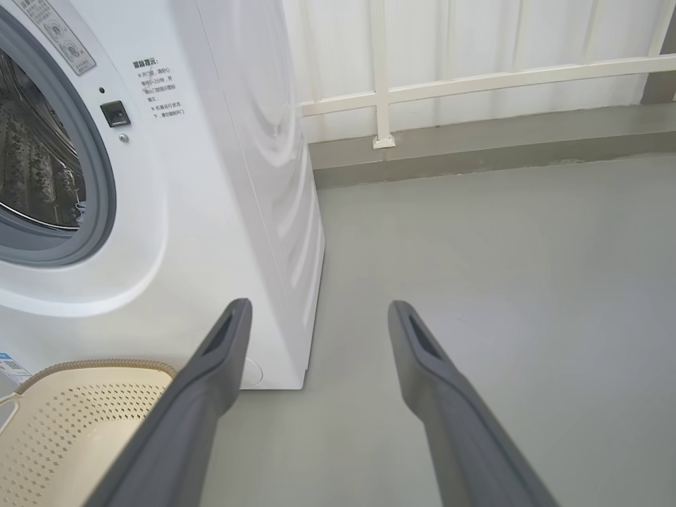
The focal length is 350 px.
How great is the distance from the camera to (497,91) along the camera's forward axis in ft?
4.08

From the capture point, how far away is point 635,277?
0.69 metres

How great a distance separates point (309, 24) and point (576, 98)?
36.20 inches

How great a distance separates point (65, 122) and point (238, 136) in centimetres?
16.3

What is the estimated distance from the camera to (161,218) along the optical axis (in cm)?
36.0

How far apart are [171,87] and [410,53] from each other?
3.379ft

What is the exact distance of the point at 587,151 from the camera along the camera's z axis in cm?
107.4

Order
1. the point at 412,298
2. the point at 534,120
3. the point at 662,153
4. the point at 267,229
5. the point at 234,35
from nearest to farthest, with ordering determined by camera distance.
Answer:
the point at 234,35 → the point at 267,229 → the point at 412,298 → the point at 662,153 → the point at 534,120

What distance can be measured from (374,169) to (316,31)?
1.461ft

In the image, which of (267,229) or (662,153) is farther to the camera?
(662,153)

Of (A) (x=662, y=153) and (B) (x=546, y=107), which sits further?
(B) (x=546, y=107)

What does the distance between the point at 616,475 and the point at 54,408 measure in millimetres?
807

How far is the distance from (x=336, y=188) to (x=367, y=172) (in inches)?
4.43

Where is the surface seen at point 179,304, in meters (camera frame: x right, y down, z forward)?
(-0.209, 0.066, 0.429)

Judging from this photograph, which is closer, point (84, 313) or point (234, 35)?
point (234, 35)

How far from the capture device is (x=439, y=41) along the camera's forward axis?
3.627 feet

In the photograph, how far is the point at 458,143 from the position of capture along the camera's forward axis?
45.53 inches

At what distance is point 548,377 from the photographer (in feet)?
1.77

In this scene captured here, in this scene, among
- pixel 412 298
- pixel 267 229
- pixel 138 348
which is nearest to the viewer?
pixel 267 229

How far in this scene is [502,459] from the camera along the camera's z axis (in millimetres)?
60

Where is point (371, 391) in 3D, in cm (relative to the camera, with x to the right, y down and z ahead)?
(5.2, 22.5, 55.3)

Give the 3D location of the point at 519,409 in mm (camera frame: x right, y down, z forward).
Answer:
(261, 226, 503)

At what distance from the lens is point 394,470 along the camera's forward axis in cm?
45.1
